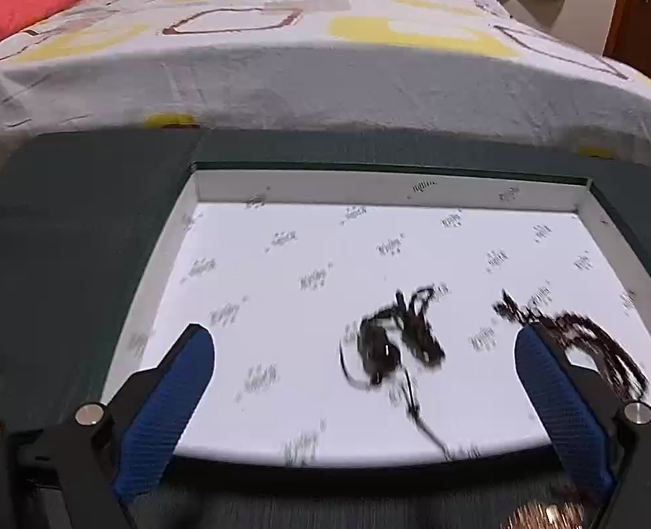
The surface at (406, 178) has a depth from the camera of 0.294 m.
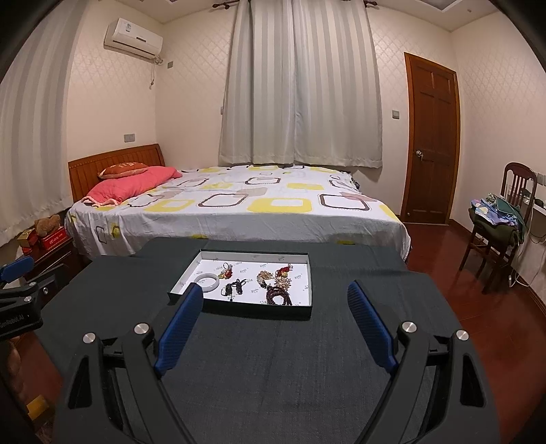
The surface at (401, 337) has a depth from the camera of 0.066 m.
